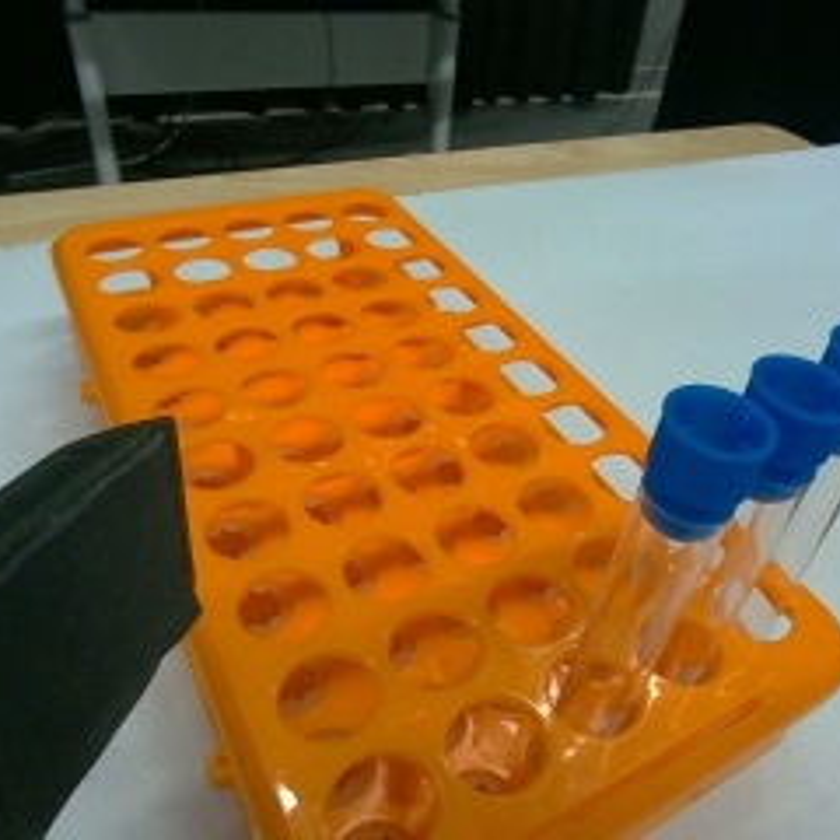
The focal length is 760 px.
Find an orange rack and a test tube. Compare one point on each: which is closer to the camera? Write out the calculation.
Orange rack: pixel (411, 456), depth ≈ 19.3 cm
Test tube: pixel (712, 449), depth ≈ 10.0 cm
Compare the depths: 10.0 < 19.3
Answer: test tube
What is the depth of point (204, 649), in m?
0.145
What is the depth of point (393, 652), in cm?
15.1
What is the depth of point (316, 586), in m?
0.158
